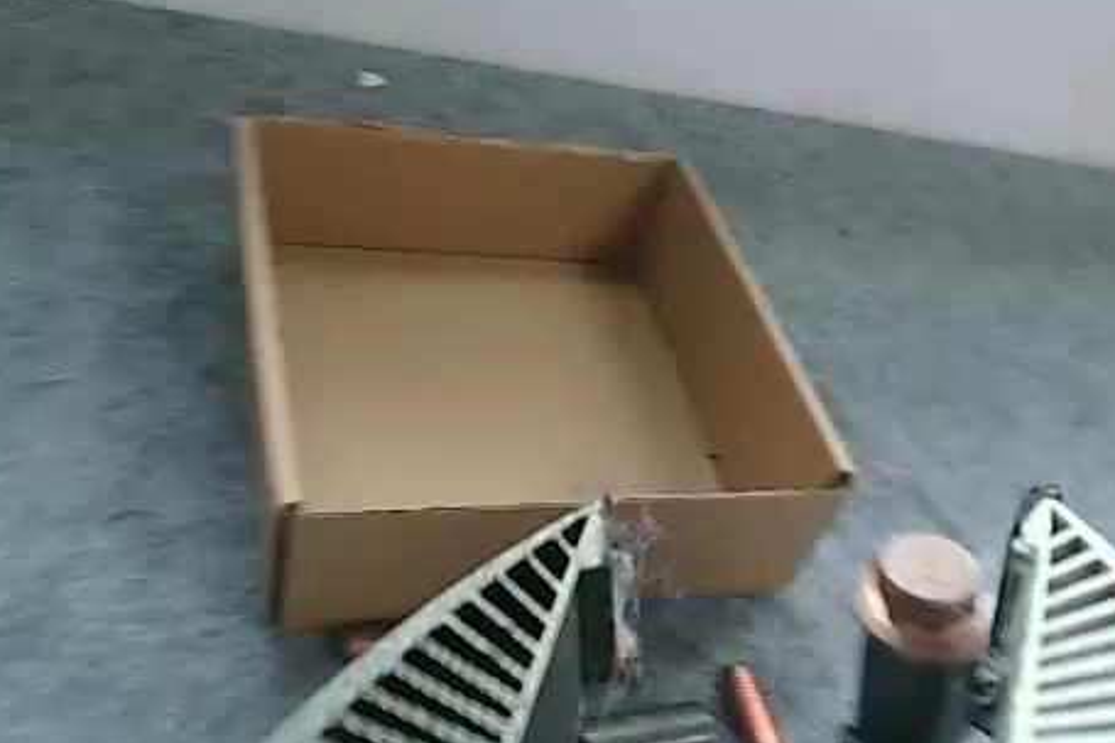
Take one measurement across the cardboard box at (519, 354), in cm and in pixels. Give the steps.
Actual span ≈ 15.4 cm
Opposite edges: (257, 375), (779, 334)
Span in the image = √((779 - 257)² + (375 - 334)²) = 524 px
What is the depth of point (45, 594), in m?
0.266
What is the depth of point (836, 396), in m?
0.415
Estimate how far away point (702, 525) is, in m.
0.297
